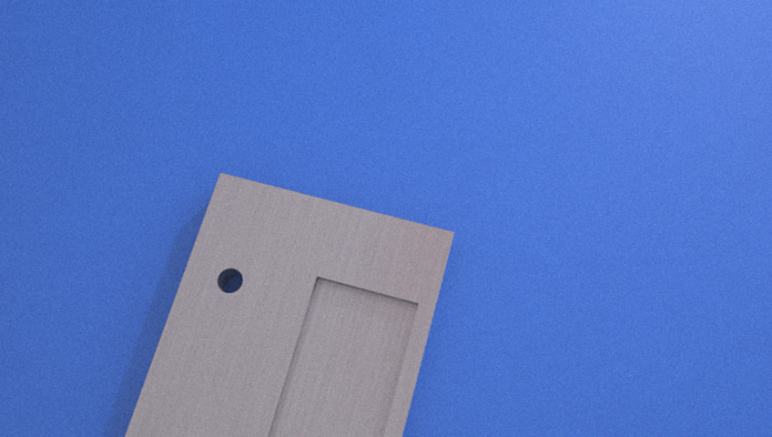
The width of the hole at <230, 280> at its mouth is 1.3 cm.
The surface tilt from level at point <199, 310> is 0 degrees.
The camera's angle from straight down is 17 degrees.
